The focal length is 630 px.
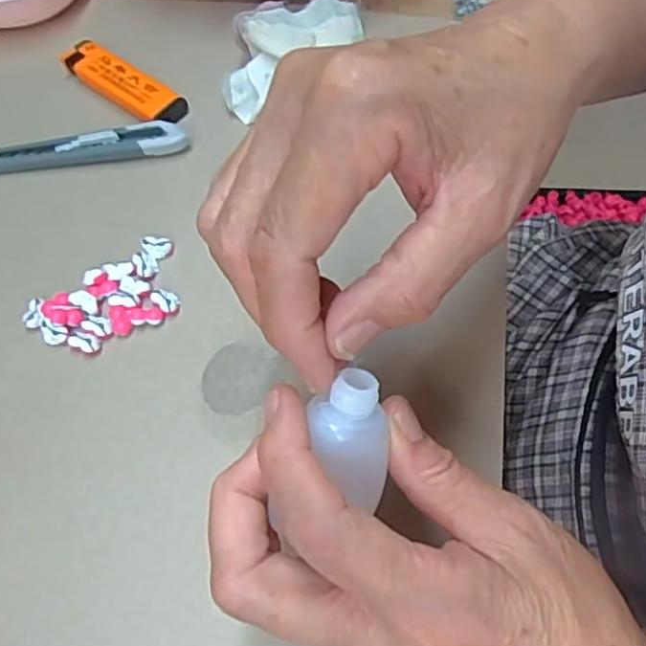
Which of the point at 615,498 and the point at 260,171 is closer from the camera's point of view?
the point at 260,171

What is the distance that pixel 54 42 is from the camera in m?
0.425

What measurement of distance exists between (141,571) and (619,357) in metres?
0.204

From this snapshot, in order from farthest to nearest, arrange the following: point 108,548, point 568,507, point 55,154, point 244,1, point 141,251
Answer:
point 244,1
point 55,154
point 141,251
point 568,507
point 108,548

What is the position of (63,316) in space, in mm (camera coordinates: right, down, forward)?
(-117, -2, 314)

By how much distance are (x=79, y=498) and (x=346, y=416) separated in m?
0.150

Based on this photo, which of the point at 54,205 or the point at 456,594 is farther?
the point at 54,205

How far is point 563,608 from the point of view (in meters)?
0.172

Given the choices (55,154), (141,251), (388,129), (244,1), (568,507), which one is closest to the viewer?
(388,129)

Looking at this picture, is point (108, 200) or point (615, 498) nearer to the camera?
point (615, 498)

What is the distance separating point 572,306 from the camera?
0.380 meters

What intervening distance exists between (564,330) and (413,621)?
0.852ft

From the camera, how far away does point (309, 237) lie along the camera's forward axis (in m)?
0.157

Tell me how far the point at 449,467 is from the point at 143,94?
286 millimetres

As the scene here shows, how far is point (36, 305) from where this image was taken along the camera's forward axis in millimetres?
320

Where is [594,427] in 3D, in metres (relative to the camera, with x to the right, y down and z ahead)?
(0.140, 0.054, 0.307)

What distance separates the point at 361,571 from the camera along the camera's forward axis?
0.525ft

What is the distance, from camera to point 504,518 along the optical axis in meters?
0.184

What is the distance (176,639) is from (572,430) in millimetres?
206

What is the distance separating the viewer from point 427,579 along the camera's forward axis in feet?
0.532

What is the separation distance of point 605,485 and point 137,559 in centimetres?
21.3

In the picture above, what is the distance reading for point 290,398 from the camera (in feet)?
0.600

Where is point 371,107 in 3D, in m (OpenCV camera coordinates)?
(0.012, -0.050, 0.150)
